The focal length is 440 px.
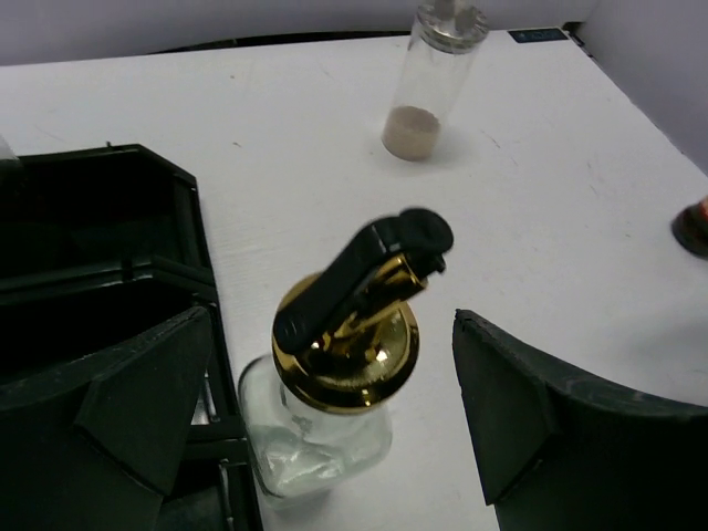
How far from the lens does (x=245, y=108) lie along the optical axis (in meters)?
0.51

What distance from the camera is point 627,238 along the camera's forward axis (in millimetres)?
498

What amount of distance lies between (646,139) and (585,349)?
14.67 inches

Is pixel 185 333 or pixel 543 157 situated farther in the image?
pixel 543 157

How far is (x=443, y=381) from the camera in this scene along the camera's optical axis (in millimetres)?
376

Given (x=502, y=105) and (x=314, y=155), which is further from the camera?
(x=502, y=105)

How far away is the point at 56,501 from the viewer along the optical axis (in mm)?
72

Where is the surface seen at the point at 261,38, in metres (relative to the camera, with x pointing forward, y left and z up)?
(0.609, 0.119, 0.327)

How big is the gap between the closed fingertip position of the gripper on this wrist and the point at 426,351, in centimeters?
25.6

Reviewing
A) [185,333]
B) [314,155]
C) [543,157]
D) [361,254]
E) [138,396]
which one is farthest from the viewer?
[543,157]

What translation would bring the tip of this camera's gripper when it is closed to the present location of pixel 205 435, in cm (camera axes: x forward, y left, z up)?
(12.0, 8.2, -8.6)

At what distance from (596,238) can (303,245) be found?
0.33m

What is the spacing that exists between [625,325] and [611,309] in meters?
0.02

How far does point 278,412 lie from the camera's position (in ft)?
0.48

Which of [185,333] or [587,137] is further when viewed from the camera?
[587,137]

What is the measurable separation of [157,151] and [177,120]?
0.05 m

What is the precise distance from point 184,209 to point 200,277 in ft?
0.24

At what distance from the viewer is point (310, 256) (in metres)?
0.42

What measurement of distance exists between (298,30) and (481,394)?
63.6 centimetres

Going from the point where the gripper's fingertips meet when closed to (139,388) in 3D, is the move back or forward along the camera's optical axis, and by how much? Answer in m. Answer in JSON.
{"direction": "back", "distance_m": 0.051}

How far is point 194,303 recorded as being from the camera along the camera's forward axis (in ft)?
1.09

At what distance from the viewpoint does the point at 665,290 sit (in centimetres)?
46.7

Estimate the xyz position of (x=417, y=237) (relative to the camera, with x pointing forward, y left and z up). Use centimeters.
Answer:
(7.1, -1.2, 0.5)

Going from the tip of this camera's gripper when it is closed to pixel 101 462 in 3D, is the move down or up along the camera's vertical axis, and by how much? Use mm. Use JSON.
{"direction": "down", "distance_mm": 21}

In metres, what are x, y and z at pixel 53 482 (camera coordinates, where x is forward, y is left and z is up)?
(0.070, 0.048, -0.035)

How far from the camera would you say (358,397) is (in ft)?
0.31

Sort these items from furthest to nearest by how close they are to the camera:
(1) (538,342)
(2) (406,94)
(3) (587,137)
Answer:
(3) (587,137)
(2) (406,94)
(1) (538,342)
